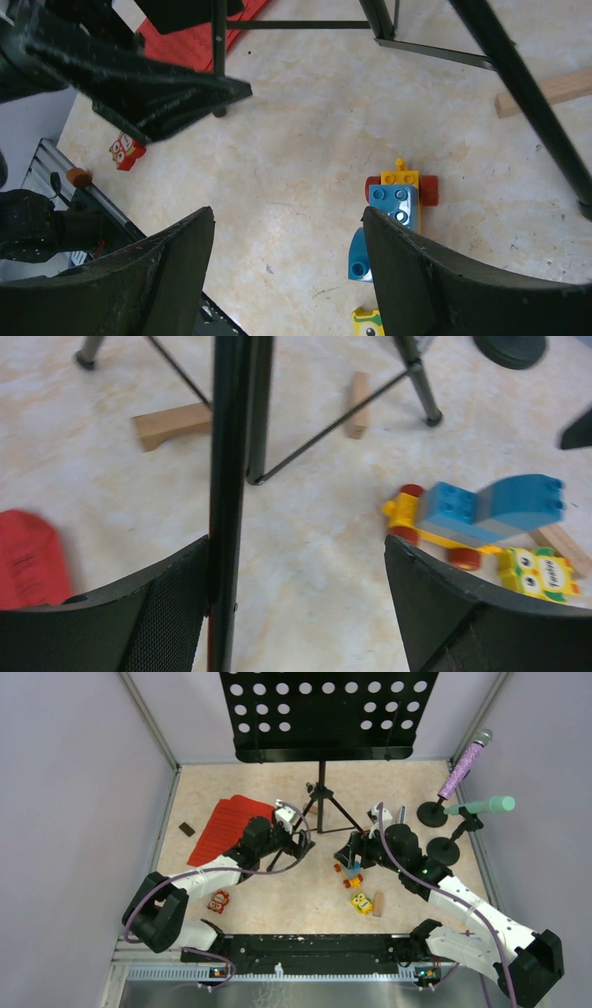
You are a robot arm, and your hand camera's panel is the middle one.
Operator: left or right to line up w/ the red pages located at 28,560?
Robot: left
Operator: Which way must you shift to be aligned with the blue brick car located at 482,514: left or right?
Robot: right
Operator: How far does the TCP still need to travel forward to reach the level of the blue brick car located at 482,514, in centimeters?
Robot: 6.7 centimeters
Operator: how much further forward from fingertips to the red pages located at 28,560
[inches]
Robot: 1.4 inches
